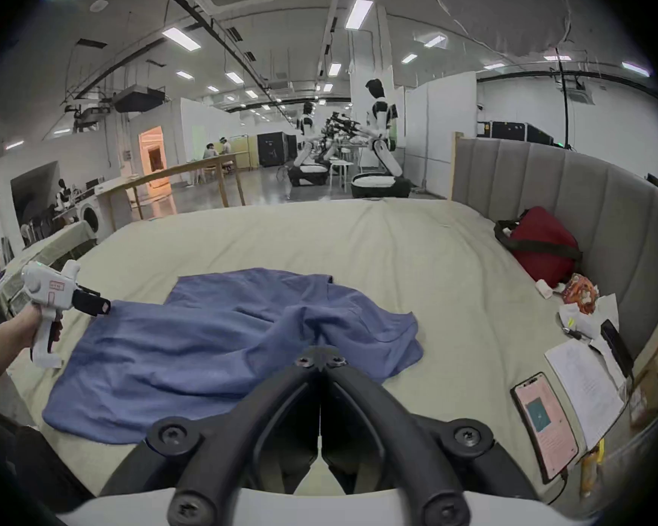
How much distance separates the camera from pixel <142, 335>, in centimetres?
25.8 cm or so.
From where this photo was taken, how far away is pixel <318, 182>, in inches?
I'd say 140.8 in.
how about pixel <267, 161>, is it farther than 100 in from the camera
Yes.
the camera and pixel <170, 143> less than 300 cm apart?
No.
